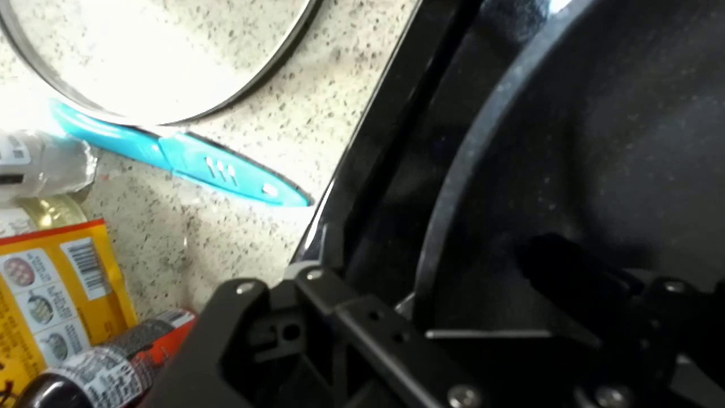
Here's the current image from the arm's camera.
> How far is the surface at (285, 305) from me, looking through this camera? Answer in inches. Just the number.
4.4
> Depth to the surface at (669, 104), please. Answer in inches. Just the number.
5.8
> Estimate how far from the lens the surface at (40, 290) is. Answer in inches. Just the number.
9.5
> Depth to the surface at (310, 140), please. Answer in inches. Just the number.
9.6
> From the camera, how far is the surface at (461, 57)? Answer in inches. Just the number.
6.7
> From the camera, how far is the surface at (493, 58)? Answer in inches. Just the number.
6.6
